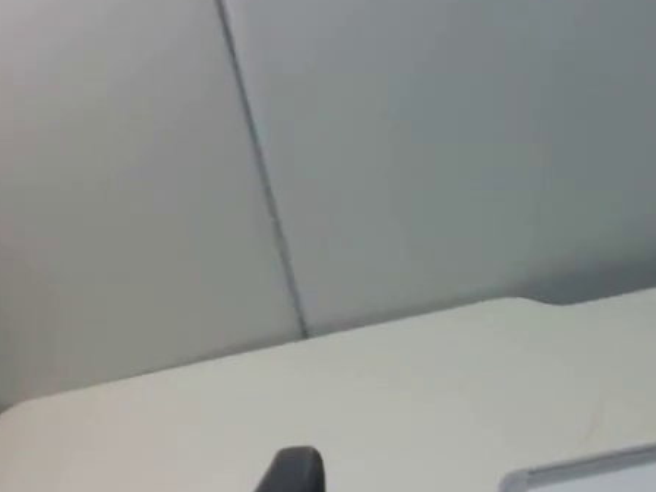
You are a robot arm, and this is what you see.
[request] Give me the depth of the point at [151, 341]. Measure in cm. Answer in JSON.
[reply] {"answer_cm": 83.9}
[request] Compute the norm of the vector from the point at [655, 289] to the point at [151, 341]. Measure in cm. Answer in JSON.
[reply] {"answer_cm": 45.9}
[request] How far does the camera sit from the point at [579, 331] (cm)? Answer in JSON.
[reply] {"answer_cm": 76.5}
